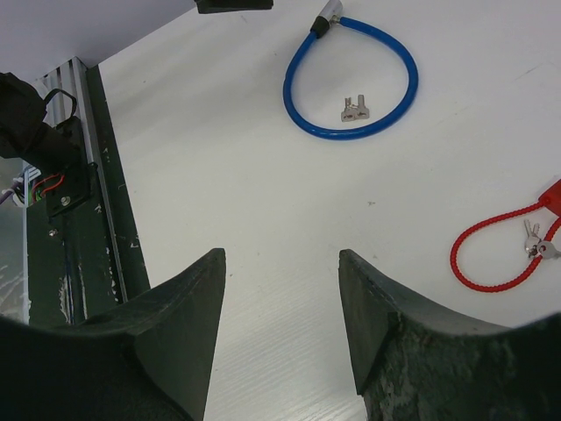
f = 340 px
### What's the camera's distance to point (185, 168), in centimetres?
47.3 cm.

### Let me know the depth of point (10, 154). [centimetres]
45.2 cm.

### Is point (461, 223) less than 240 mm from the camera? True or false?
False.

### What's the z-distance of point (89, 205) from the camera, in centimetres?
49.0 cm.

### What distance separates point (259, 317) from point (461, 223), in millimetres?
221 mm.

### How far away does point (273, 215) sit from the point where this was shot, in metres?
0.398 m.

